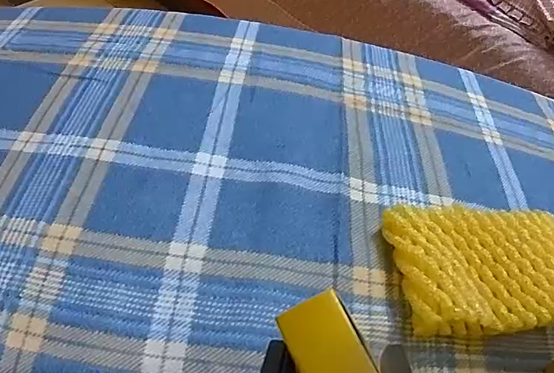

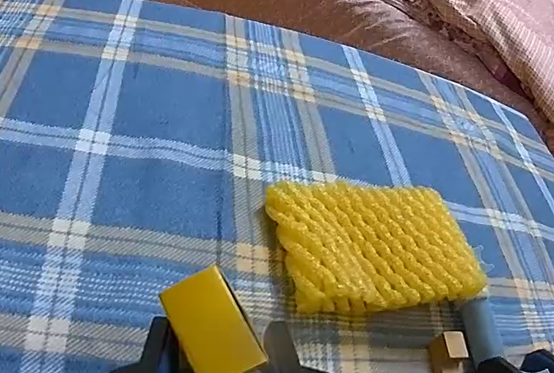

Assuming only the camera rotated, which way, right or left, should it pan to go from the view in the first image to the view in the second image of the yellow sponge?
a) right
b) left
a
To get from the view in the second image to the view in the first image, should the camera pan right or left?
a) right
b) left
b
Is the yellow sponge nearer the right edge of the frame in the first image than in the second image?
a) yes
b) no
a
